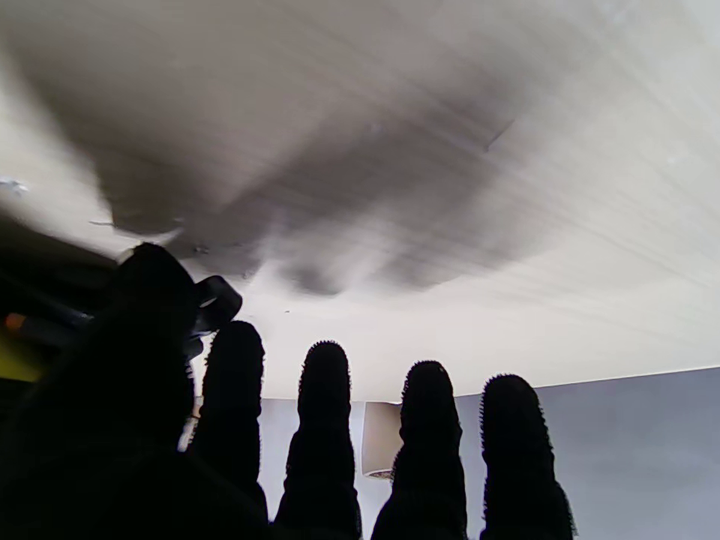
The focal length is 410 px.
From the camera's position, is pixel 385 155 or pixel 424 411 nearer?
pixel 385 155

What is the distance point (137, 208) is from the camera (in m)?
0.101

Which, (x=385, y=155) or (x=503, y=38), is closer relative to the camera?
(x=503, y=38)

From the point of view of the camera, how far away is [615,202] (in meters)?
0.107

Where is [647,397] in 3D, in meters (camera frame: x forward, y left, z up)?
(0.700, -0.472, -0.210)

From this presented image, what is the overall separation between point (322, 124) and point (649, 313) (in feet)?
0.684

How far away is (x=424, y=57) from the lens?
6.4 centimetres

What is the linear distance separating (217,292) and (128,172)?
0.040 m

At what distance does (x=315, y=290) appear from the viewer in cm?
16.2

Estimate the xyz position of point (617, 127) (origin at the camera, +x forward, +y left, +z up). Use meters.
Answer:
(0.081, -0.049, 0.027)

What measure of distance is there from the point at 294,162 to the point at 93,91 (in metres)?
0.038

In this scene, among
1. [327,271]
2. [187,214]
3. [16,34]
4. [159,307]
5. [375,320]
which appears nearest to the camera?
[16,34]

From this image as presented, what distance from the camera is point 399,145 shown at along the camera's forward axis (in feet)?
0.273

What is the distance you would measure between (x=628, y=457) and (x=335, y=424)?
2.546 feet

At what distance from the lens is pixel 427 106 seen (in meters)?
0.074

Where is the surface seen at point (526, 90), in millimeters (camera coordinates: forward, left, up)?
(72, -28, 30)

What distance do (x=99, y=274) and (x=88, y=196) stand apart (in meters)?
0.043

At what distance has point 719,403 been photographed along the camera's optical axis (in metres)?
0.634

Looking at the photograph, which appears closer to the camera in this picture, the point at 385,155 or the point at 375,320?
the point at 385,155

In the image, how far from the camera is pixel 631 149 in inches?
3.47

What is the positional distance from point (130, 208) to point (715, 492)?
0.839m

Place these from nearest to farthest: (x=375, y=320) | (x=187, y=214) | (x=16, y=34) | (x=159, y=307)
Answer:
(x=16, y=34) < (x=159, y=307) < (x=187, y=214) < (x=375, y=320)

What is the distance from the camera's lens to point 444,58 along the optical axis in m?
0.065
